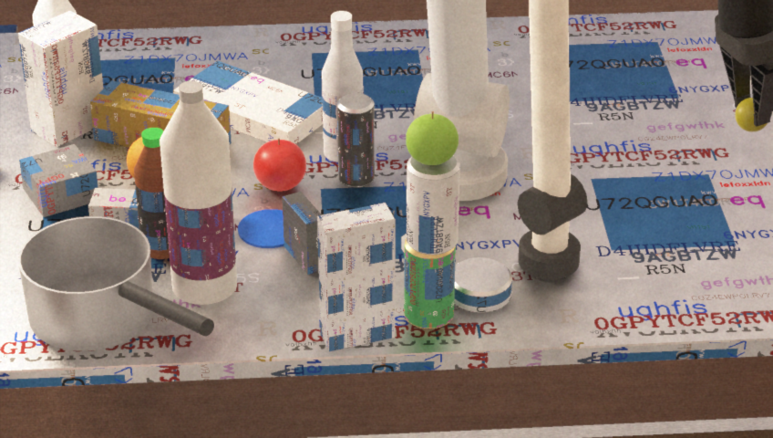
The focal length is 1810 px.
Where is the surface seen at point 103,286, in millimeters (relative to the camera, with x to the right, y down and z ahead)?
(-382, 92, 2440)

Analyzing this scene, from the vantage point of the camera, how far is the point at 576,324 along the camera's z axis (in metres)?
2.38

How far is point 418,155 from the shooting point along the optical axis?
7.290ft

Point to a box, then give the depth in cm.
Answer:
(261, 103), 277.6 cm

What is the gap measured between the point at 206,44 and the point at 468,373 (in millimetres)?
793

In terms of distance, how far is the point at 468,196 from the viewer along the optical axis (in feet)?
8.55

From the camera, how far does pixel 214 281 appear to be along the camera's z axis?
2398 mm

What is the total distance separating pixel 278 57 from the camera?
295.4 cm

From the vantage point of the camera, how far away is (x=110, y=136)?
2.73m

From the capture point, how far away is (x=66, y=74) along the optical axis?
8.815 ft

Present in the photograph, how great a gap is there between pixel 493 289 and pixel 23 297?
0.63 meters

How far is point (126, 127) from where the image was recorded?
271.1 cm

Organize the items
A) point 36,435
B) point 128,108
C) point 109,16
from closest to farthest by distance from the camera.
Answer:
point 128,108
point 36,435
point 109,16

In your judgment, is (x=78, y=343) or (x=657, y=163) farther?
(x=657, y=163)

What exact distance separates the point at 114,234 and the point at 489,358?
530 millimetres

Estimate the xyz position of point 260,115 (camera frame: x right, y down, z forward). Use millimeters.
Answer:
(-192, -157, 2747)

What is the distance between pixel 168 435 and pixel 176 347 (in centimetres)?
86.4

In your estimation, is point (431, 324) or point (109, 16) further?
point (109, 16)
